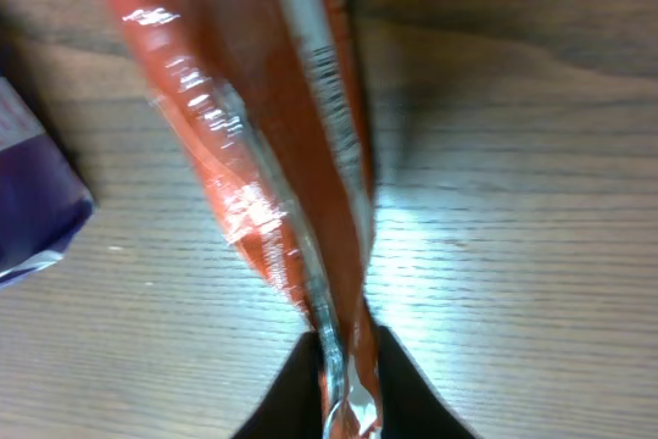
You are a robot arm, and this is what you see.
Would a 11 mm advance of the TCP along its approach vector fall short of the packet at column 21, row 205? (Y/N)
Y.
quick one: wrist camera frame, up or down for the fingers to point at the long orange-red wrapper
Nudge it up.
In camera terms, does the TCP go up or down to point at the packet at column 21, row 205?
Move up in the image.
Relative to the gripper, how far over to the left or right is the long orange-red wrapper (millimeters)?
11 mm to the left, roughly.
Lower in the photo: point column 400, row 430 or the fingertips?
Point column 400, row 430 is lower in the photo.
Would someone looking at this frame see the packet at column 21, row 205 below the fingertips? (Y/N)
N.
